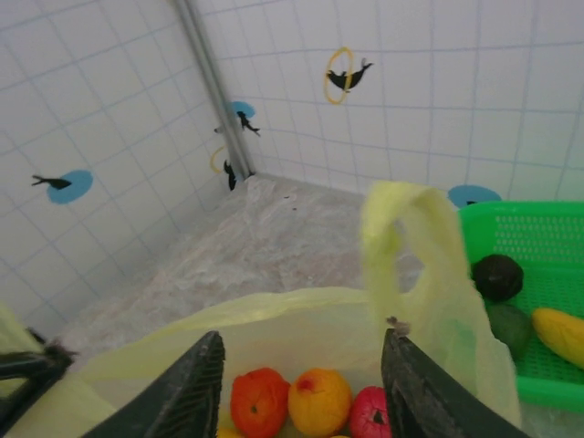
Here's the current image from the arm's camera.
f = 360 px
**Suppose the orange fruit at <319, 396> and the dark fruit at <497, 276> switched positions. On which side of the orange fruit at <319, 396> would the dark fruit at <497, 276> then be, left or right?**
Left.

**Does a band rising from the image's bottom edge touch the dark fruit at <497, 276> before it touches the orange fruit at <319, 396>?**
No.

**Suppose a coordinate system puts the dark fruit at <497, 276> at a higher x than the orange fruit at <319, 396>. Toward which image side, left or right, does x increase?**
Right.

